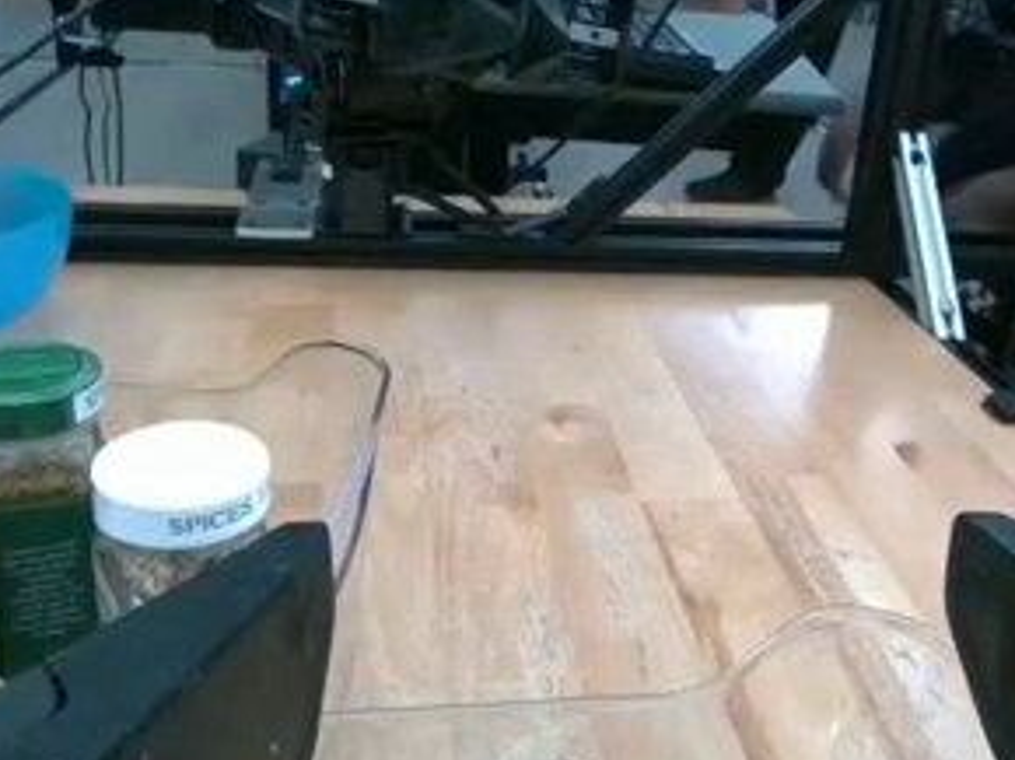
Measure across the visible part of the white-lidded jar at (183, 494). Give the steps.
True span ≈ 4.6 cm
Endpoints: (99, 536), (268, 452)
Span in pixels = √((268 - 99)² + (536 - 452)²) = 189 px
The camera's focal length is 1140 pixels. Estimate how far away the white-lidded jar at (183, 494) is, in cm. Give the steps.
Depth = focal length · true span / span in pixels = 1140 · 4.6 / 189 = 27.7 cm
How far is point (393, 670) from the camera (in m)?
0.388
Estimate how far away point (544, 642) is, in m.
0.408
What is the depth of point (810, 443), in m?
0.565
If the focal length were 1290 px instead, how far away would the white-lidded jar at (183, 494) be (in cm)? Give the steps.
Depth = focal length · true span / span in pixels = 1290 · 4.6 / 189 = 31.4 cm
